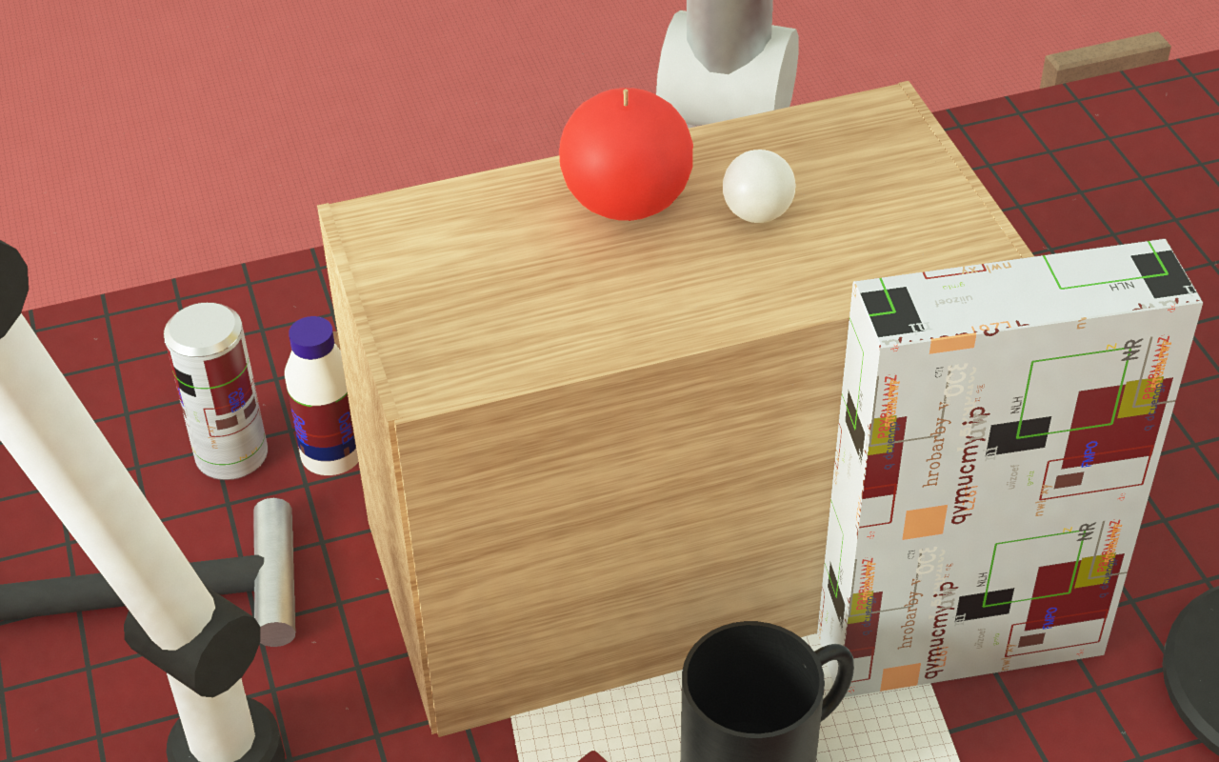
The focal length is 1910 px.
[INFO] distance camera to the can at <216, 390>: 1.32 m
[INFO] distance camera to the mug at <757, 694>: 1.21 m
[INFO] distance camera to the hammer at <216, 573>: 1.30 m
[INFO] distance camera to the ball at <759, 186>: 1.10 m
